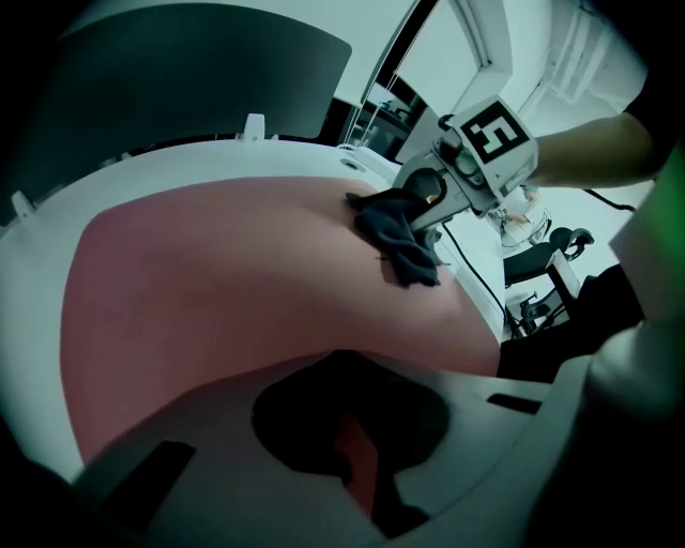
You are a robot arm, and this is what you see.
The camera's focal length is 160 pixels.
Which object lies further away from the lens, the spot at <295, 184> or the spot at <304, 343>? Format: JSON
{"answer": "spot at <295, 184>"}
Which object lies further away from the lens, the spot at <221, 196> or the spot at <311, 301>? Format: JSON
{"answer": "spot at <221, 196>"}
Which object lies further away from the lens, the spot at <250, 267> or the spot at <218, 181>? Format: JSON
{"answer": "spot at <218, 181>"}
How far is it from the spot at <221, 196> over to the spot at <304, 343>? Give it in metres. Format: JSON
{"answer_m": 0.173}
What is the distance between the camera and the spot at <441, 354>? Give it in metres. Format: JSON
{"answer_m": 0.136}
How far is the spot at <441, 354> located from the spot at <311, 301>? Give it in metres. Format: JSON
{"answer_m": 0.135}
